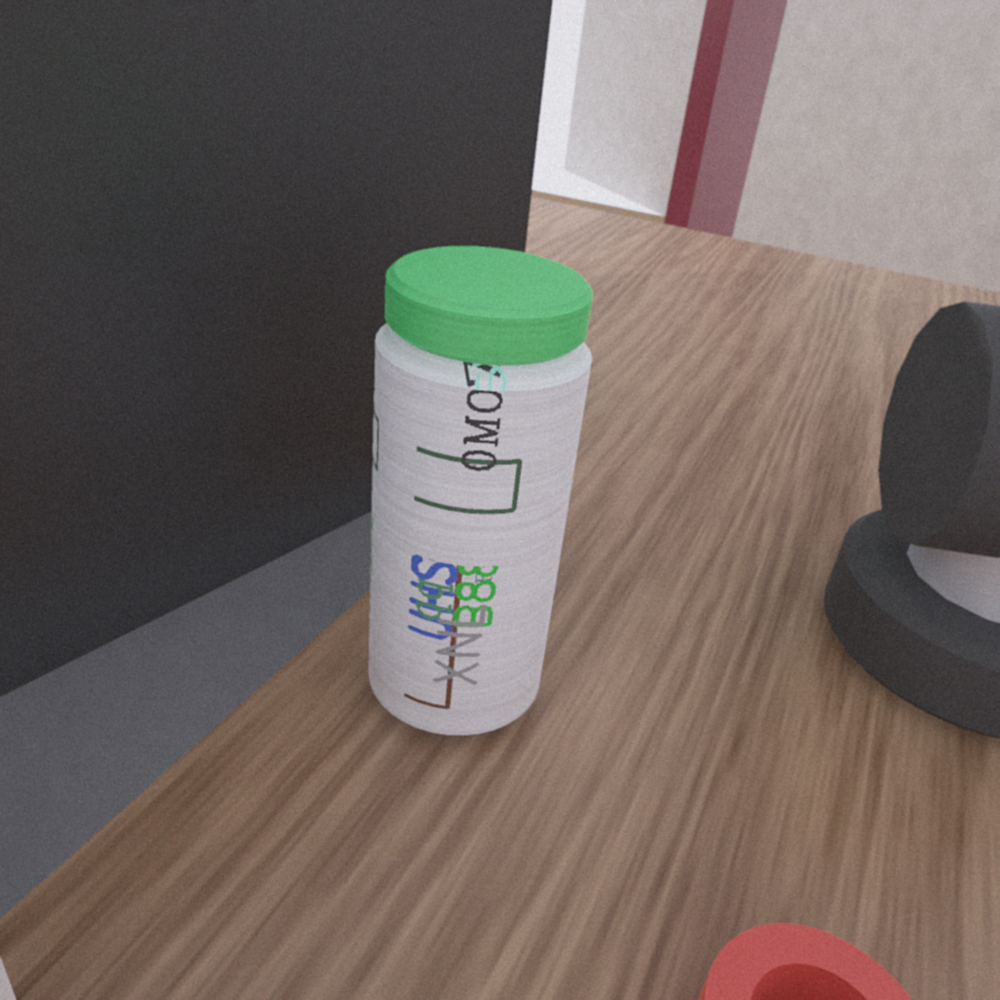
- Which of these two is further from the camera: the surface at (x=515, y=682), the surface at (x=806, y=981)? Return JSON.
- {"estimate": "surface at (x=515, y=682)"}
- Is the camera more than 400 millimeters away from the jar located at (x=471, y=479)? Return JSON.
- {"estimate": false}
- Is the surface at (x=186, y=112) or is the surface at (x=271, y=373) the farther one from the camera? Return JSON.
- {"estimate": "surface at (x=271, y=373)"}
